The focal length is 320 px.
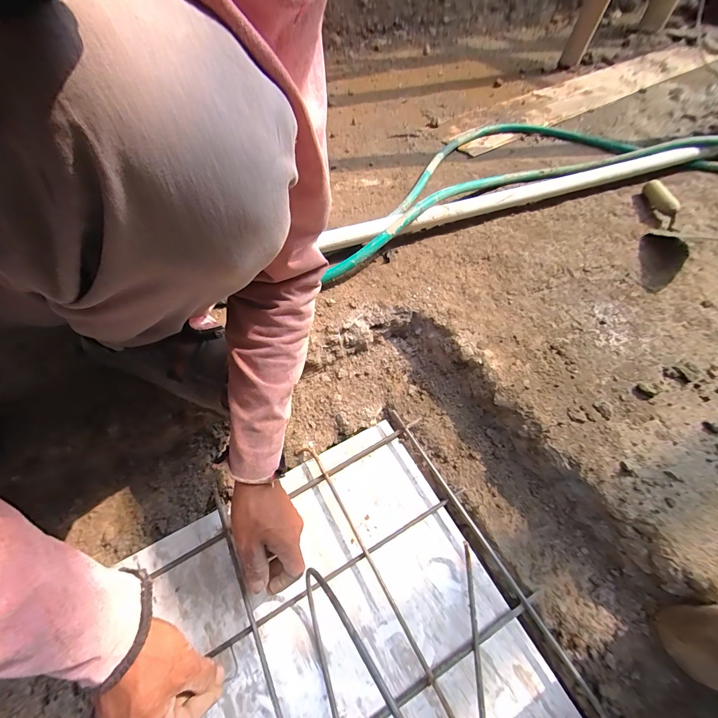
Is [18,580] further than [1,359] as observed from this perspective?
No

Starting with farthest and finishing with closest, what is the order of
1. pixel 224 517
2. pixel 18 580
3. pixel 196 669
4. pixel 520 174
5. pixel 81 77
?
pixel 520 174
pixel 224 517
pixel 196 669
pixel 18 580
pixel 81 77

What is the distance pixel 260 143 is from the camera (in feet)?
0.440

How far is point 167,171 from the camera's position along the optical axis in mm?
115

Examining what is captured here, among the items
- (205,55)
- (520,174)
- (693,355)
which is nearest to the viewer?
(205,55)

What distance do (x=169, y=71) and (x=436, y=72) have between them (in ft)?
5.144

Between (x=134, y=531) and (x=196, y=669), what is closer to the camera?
(x=196, y=669)

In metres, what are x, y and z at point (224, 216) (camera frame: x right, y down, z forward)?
(-0.056, -0.059, 0.135)

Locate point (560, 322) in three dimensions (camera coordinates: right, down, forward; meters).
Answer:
(0.309, -0.056, 0.497)

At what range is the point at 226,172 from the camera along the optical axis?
12.7 cm

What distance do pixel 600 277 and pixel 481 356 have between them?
281 millimetres

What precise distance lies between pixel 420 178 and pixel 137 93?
73.1 cm

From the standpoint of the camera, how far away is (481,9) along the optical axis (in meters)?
1.663

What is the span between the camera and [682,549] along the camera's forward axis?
326 millimetres

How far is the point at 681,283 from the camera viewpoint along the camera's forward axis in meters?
0.545

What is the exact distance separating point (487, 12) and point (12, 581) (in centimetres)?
254.2

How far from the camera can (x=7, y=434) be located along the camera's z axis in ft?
1.355

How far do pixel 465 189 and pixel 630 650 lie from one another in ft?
2.400

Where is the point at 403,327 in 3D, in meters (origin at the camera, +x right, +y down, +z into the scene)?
(0.073, -0.053, 0.537)

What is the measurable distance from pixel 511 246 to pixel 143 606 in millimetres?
699

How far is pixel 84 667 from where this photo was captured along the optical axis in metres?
0.233

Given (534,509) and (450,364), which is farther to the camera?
(450,364)

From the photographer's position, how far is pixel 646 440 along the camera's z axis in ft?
1.276
